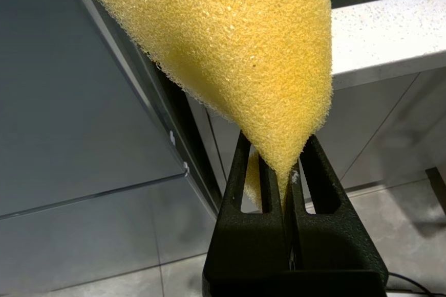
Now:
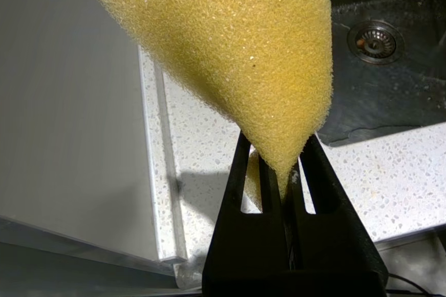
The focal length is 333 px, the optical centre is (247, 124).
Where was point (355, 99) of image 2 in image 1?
hidden
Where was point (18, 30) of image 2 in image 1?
out of view
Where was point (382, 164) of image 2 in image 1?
[365, 20]
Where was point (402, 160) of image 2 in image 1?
[381, 18]
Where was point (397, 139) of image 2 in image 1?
[377, 4]
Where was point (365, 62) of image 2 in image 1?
out of view
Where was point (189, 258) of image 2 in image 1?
hidden
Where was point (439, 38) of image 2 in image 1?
out of view
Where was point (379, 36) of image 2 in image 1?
out of view
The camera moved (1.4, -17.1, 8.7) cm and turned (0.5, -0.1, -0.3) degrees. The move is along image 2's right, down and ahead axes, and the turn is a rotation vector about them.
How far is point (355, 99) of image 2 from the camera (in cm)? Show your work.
Same point in image 1: hidden, so can't triangulate
Depth by eye: about 64.6 cm
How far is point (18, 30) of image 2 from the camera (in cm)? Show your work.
Same point in image 1: out of view, so can't triangulate
Depth by eye: about 25.0 cm
